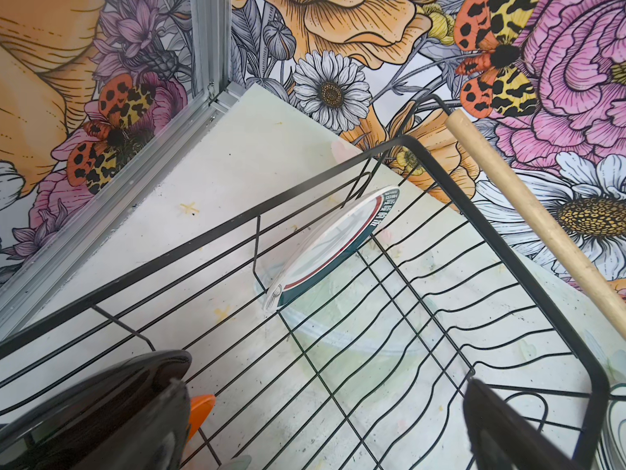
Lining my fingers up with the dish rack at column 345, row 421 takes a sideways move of 2.2 cm right.
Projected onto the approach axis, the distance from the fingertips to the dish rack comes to 13.5 cm.
